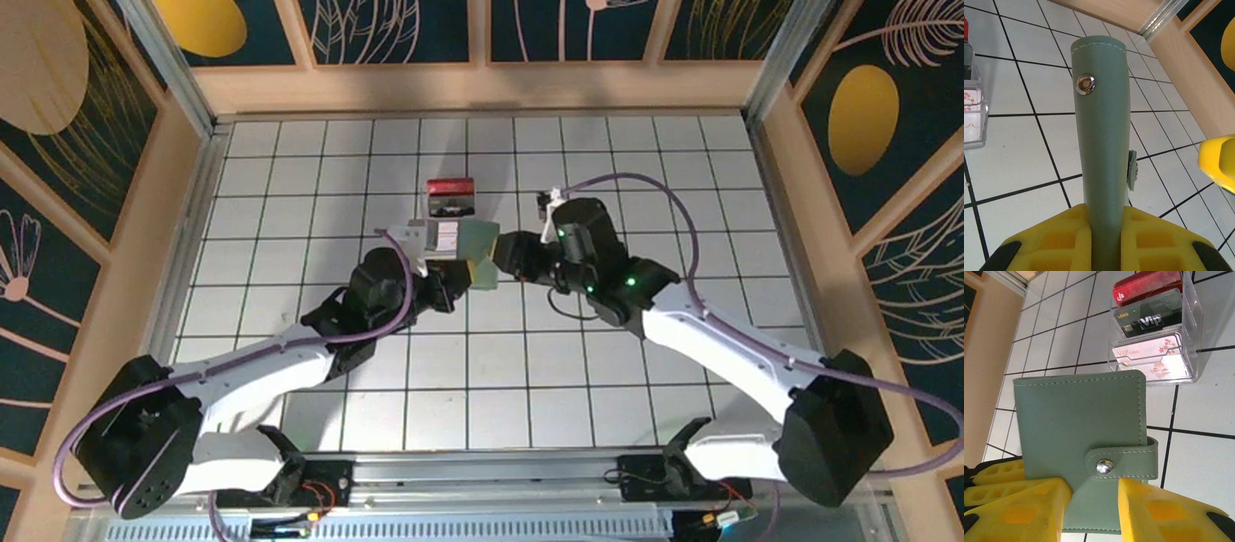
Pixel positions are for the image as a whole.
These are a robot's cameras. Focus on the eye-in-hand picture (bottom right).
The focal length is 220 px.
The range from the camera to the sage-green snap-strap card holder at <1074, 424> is 12.4 centimetres.
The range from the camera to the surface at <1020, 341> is 60.8 centimetres.
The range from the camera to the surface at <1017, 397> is 12.1 centimetres.
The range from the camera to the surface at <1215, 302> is 28.1 centimetres.
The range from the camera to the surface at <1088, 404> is 12.1 centimetres.
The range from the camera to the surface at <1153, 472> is 12.6 centimetres.
